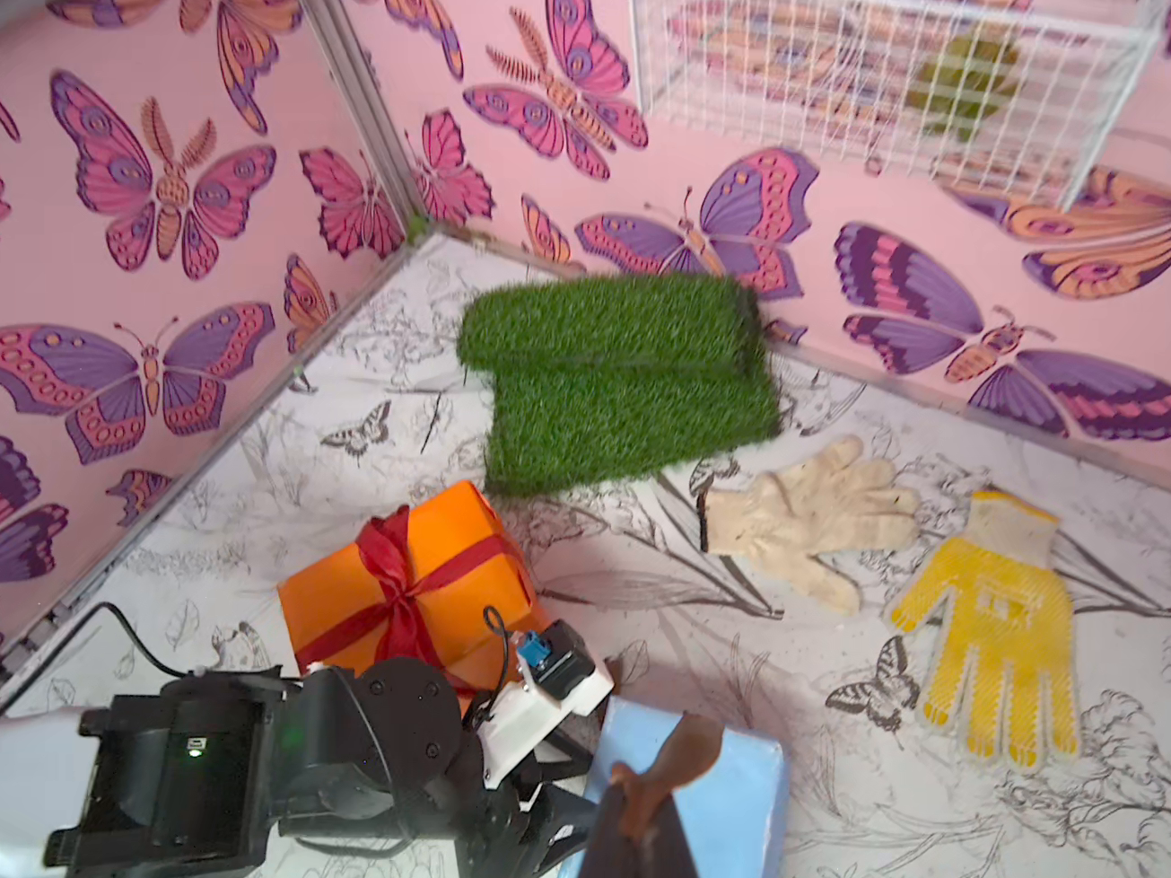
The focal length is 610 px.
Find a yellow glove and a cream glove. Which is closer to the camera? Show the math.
Yellow glove: pixel (991, 637), depth ~ 52.9 cm
Cream glove: pixel (800, 516), depth ~ 60.2 cm
Comparison: 52.9 < 60.2
Closer: yellow glove
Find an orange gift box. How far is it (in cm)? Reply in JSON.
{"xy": [401, 582], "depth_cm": 48.5}
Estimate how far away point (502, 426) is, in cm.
68.6
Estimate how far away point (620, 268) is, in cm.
81.1
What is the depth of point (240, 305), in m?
0.767
